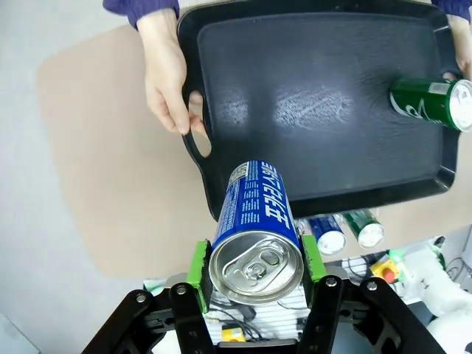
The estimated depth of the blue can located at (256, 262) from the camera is 5.1 in.
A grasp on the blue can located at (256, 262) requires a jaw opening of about 1.6 in.
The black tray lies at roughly 13.1 in from the camera.
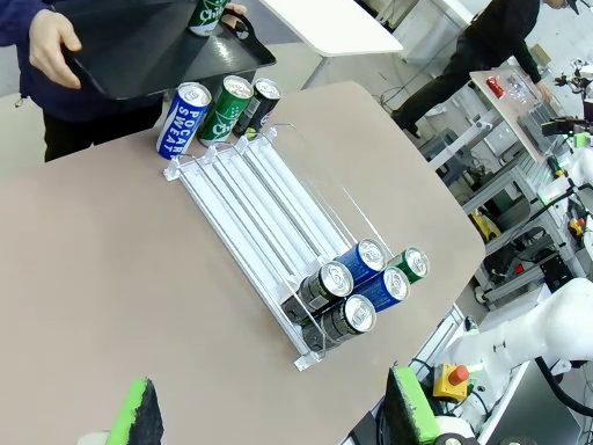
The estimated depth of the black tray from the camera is 25.7 in.
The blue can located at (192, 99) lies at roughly 22.8 in from the camera.
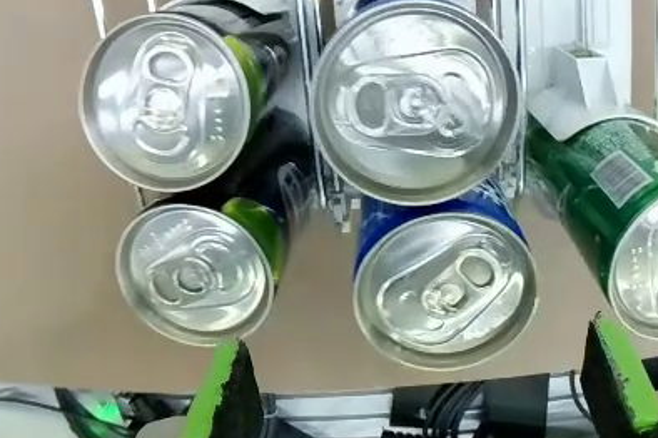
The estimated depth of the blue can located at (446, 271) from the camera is 6.3 in.
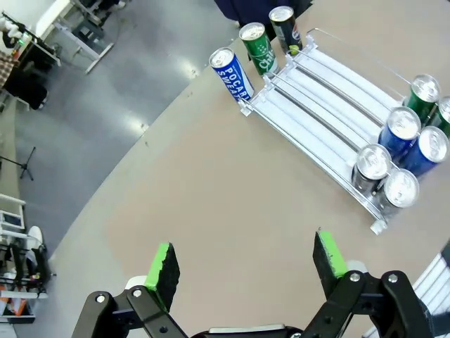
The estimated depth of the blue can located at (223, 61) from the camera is 18.0 in.
